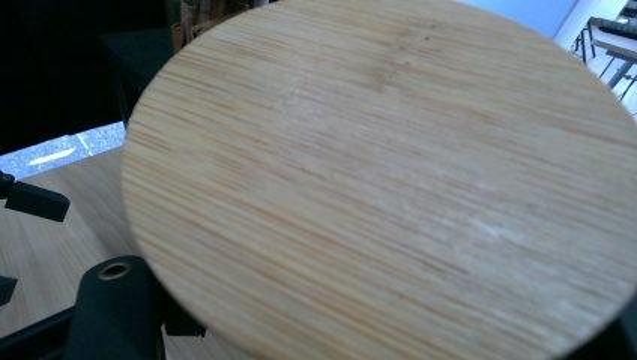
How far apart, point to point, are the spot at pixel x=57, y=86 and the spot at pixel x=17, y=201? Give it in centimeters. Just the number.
88.8
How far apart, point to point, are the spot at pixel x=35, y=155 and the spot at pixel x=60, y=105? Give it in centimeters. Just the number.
40.2
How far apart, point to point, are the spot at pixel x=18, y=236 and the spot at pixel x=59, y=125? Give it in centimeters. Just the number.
83.5
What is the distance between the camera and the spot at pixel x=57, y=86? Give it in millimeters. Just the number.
933
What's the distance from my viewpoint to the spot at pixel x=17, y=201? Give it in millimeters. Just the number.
262
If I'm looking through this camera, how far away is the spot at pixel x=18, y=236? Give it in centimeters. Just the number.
34.5
